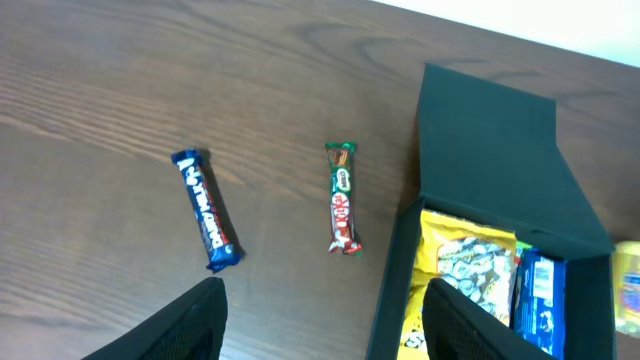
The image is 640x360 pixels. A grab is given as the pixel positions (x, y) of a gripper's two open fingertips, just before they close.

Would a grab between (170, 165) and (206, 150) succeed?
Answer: No

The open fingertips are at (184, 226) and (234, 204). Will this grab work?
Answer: Yes

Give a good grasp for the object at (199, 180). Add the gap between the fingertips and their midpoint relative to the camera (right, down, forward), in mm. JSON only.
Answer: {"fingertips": [[187, 217], [226, 201]], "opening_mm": 45, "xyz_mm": [-131, 33, 368]}

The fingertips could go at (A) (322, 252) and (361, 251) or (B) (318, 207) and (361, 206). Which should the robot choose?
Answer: B

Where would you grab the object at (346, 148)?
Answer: [[321, 199], [358, 199]]

